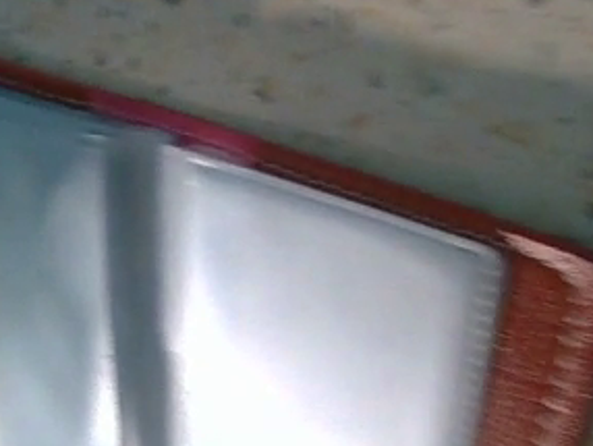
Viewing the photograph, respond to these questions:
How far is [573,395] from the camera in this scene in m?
0.106

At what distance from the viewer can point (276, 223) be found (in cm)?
12.8

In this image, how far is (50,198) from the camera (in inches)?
6.07

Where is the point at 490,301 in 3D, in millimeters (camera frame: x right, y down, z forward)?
(26, 11, 111)

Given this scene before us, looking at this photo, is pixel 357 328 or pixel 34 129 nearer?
pixel 357 328

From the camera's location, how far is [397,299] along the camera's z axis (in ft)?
0.389

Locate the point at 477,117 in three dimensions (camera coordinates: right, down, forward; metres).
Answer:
(0.024, -0.014, 0.107)

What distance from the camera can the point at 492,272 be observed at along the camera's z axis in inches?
4.33

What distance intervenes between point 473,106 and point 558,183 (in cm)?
1.5

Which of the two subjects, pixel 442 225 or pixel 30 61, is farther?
pixel 30 61

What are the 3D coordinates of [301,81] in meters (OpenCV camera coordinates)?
(0.001, -0.021, 0.124)

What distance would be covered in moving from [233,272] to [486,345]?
0.044 metres

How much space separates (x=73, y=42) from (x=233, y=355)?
68mm

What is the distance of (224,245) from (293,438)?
0.034 m

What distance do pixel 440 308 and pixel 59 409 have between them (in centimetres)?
9.1

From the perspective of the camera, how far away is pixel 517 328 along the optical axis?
109mm

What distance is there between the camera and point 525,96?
4.04 inches

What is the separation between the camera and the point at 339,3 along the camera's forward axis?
0.116 meters

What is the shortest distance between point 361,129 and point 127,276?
0.178 feet

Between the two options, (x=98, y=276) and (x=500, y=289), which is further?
(x=98, y=276)

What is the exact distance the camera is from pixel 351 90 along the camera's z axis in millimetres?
118
